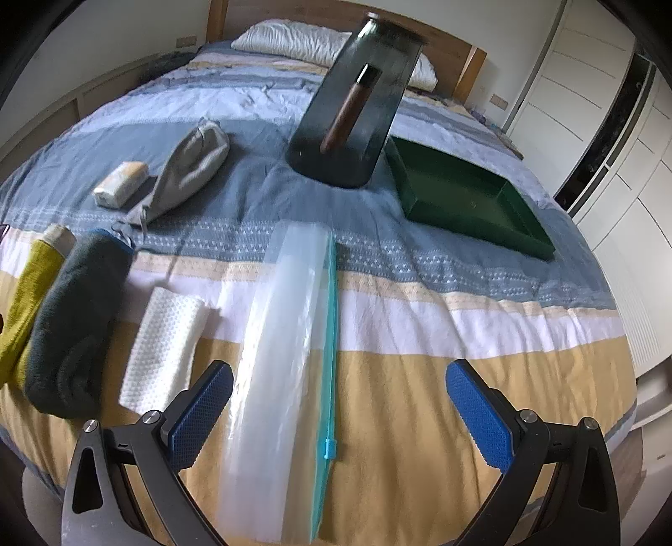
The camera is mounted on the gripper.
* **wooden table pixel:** Wooden table not visible
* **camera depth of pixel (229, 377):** 3.9 inches
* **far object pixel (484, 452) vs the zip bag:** The zip bag
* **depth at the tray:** 14.9 inches
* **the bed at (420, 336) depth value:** 8.2 inches
